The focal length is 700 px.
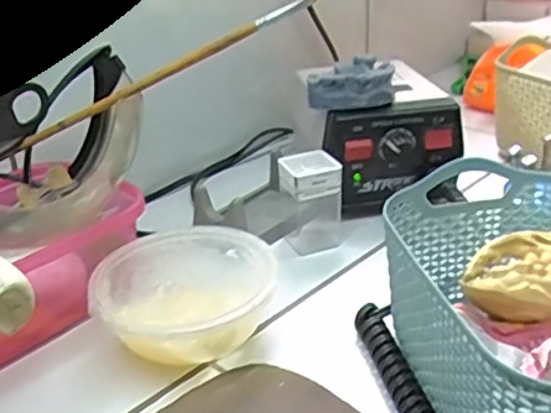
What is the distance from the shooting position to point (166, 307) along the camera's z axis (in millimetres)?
372

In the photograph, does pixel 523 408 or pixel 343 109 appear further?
pixel 343 109

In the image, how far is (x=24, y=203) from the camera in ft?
1.30

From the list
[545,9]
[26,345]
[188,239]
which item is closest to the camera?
[26,345]

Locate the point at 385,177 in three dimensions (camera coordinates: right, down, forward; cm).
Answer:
(8.0, -2.1, 50.8)

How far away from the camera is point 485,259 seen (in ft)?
1.18

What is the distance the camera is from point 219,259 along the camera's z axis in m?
0.40

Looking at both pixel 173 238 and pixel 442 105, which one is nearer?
pixel 173 238

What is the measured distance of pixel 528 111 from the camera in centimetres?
55.4

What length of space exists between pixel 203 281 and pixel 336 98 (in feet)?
0.56

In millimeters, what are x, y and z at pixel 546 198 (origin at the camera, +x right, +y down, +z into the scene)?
(152, -5, 391)

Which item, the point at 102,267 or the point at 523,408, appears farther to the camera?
the point at 102,267

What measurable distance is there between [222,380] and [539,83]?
0.34 meters

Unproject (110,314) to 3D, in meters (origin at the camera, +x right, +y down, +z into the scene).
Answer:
(-0.085, 0.056, 0.360)

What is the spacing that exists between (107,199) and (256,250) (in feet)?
0.31

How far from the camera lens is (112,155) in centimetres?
41.1

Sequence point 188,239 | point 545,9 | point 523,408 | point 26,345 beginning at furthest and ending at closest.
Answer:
point 545,9
point 188,239
point 26,345
point 523,408

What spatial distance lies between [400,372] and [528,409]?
0.11 m

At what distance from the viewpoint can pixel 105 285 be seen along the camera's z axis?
385 mm

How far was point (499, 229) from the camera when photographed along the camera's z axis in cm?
40.3

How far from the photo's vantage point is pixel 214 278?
0.39m

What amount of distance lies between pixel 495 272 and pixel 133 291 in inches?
7.51

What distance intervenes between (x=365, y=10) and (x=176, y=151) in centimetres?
24.4
